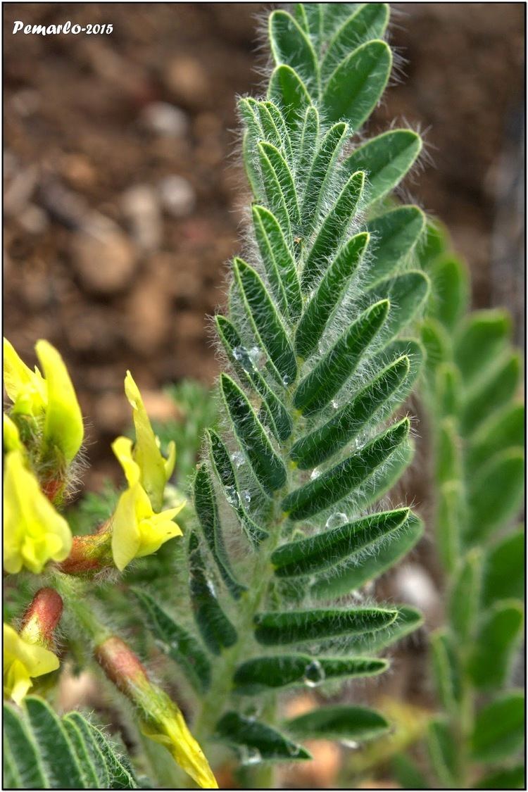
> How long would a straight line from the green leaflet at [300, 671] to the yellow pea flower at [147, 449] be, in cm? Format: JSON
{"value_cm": 3.2}
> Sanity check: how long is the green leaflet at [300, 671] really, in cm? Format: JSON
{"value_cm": 1.7}
